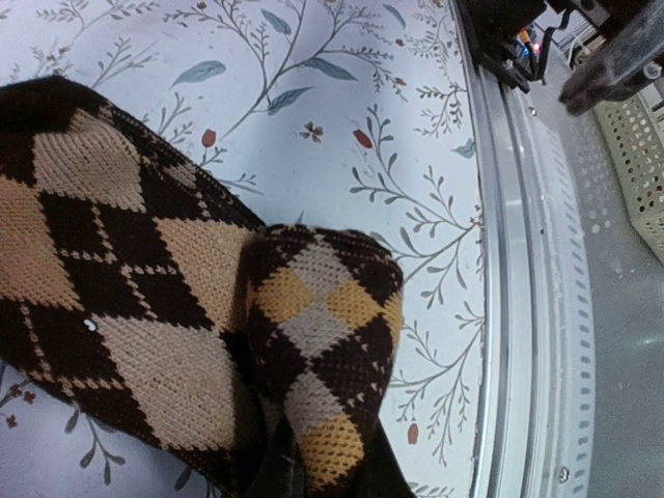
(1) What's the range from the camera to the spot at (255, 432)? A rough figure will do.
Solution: 8cm
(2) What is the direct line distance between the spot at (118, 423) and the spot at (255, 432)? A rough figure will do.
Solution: 4cm
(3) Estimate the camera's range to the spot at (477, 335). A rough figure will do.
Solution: 15cm
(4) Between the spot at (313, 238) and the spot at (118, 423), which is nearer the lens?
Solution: the spot at (118, 423)
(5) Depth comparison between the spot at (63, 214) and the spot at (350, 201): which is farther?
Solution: the spot at (350, 201)
